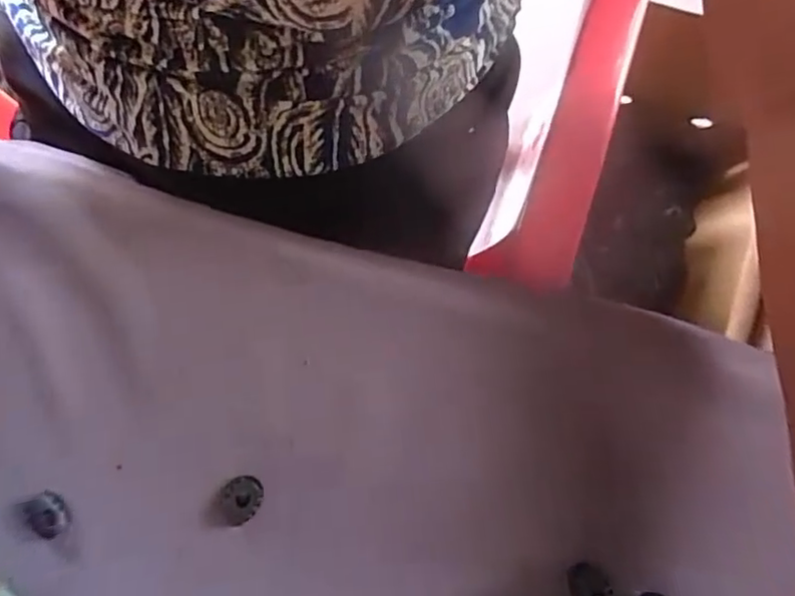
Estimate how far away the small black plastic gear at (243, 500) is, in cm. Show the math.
Edges: (241, 475), (241, 526)
True size ~ 2.5 cm
Size in the image = 526 - 475 = 51 px
Focal length ~ 600 px
Depth = focal length * true size / size in the image = 600 * 2.5 / 51 = 29.4 cm
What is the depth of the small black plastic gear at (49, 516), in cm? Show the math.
Edges: (32, 496), (60, 538)
True size ~ 2.4 cm
Size in the image = sqrt((60 - 32)**2 + (538 - 496)**2) = 50 px
Depth = focal length * true size / size in the image = 600 * 2.4 / 50 = 28.8 cm
